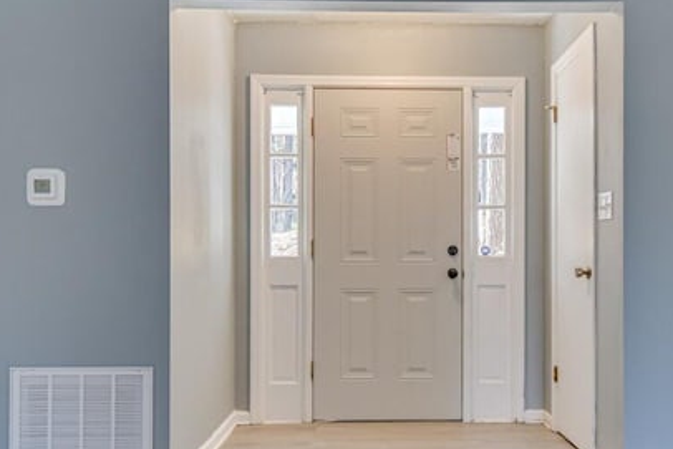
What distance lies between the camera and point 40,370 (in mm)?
2869

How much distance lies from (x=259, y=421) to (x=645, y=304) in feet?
7.96

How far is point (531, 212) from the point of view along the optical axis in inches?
167

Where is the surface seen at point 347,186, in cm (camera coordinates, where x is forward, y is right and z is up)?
(434, 7, 23)

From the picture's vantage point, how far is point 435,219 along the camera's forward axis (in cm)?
429

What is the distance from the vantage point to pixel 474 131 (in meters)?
4.31

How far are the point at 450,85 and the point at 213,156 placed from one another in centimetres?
153

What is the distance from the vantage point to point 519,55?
4286 millimetres

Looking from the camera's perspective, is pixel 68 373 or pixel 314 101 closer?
pixel 68 373

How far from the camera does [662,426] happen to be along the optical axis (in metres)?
2.74

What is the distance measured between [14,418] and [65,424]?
20cm

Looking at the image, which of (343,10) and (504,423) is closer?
(343,10)

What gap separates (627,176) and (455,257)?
62.2 inches

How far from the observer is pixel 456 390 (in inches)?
166

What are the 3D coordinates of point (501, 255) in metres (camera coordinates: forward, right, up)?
(4.28, 1.01, -0.19)

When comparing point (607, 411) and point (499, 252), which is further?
point (499, 252)

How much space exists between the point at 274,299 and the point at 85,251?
63.4 inches

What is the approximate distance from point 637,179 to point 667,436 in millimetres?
1051

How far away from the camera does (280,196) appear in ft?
14.4

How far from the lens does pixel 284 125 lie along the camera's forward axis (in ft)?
14.4

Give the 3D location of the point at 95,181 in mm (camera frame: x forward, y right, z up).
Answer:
(2910, -951, 167)
